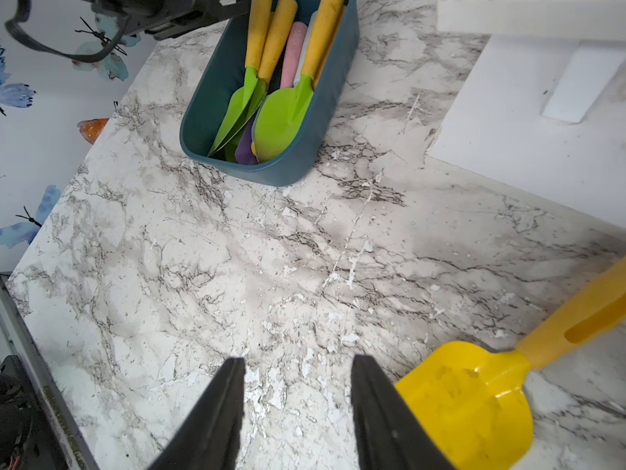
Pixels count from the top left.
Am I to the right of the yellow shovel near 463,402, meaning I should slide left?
no

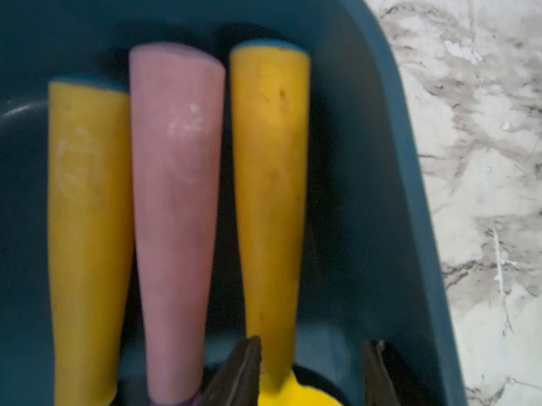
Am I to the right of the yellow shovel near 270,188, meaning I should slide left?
yes

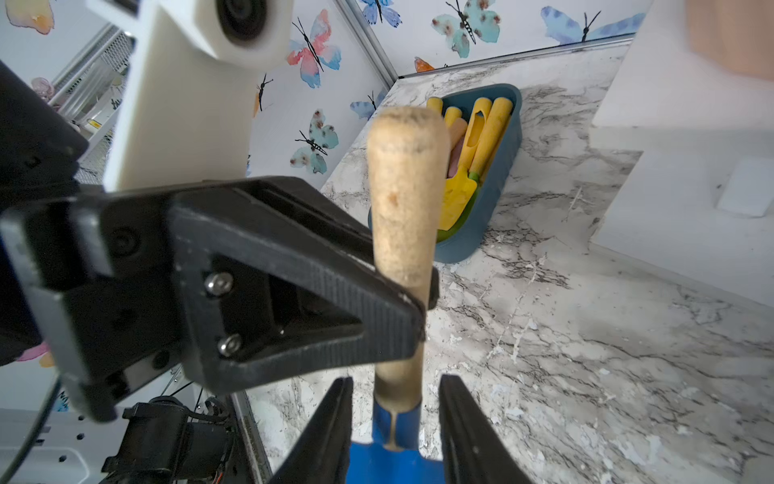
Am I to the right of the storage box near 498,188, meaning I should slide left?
no

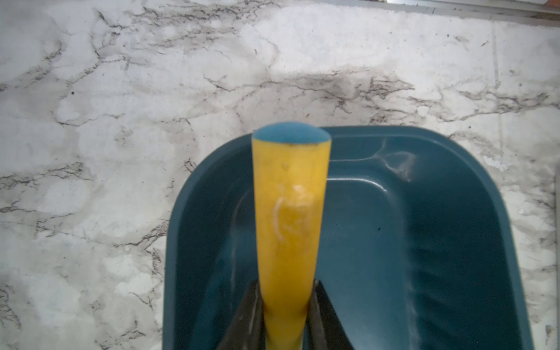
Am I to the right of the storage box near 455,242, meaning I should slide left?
no

